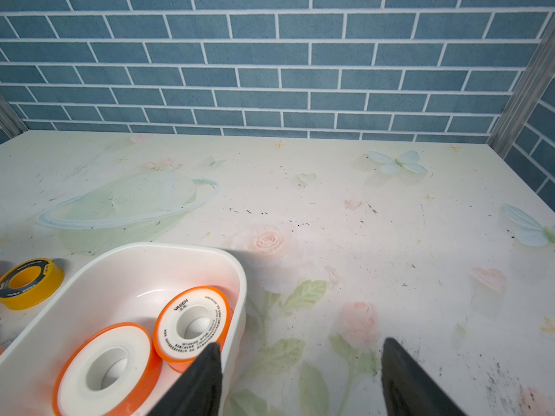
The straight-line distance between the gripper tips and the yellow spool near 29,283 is 353 millimeters.
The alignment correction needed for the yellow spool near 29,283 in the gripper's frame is 308 millimeters to the left and 97 millimeters down.
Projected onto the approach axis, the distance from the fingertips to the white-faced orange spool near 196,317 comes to 111 millimeters.
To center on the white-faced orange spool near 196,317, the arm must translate left.
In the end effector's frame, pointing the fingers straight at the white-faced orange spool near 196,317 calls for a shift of 105 millimeters to the left and 110 millimeters down.
